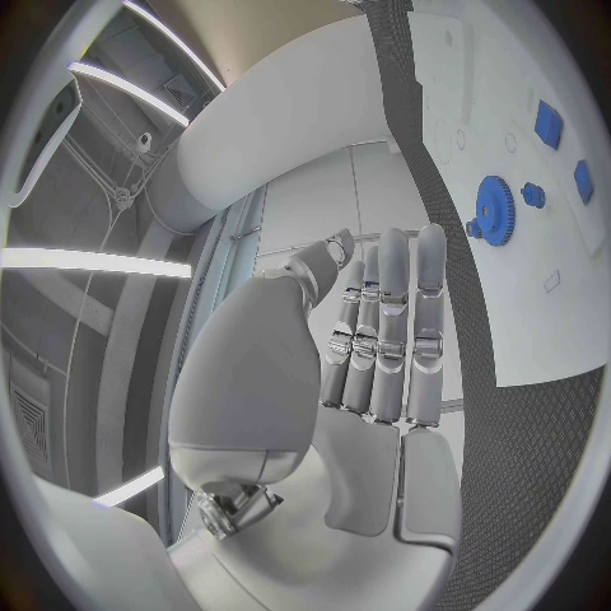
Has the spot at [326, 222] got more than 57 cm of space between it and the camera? yes
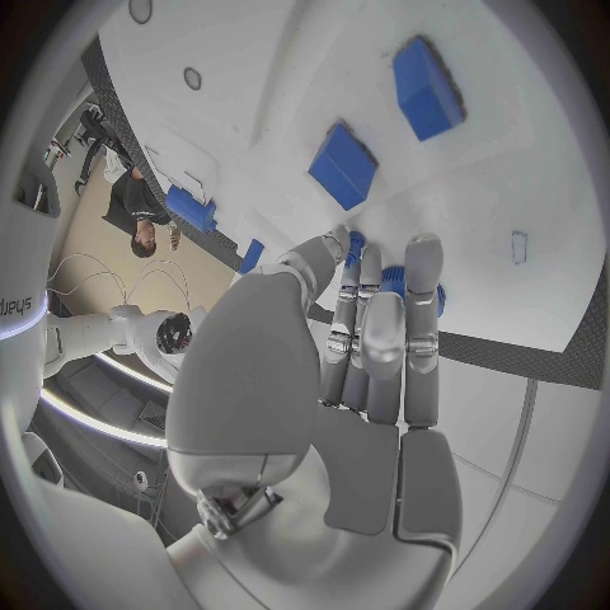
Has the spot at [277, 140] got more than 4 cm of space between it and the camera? yes
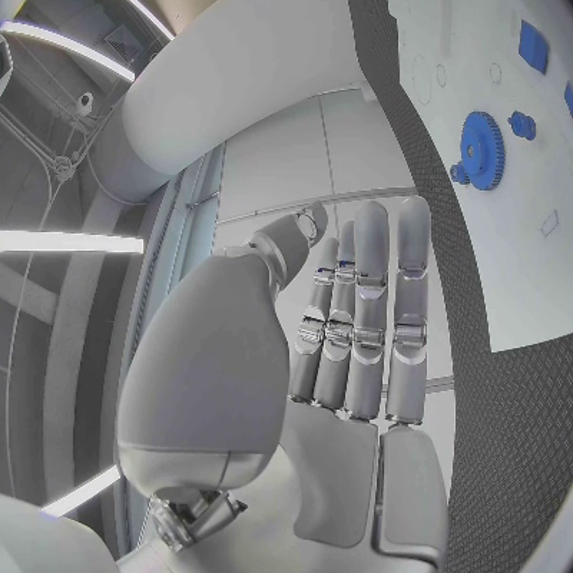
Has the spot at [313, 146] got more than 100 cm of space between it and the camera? yes
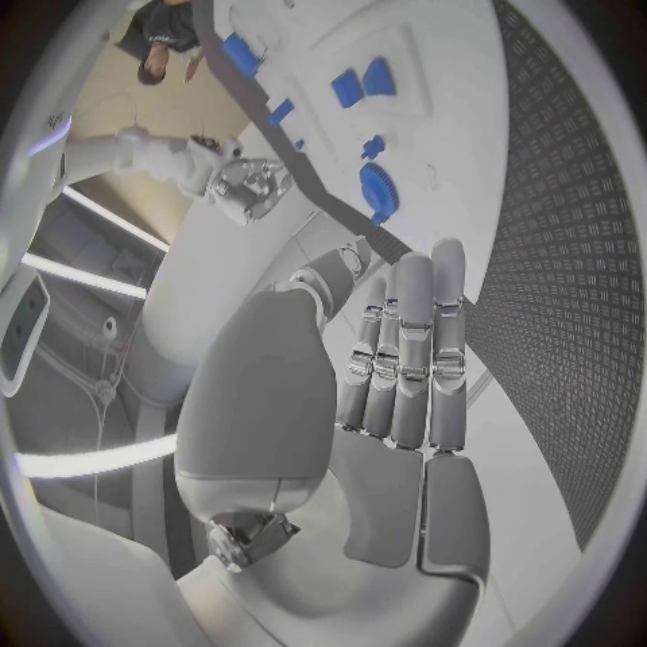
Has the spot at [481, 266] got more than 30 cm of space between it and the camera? no
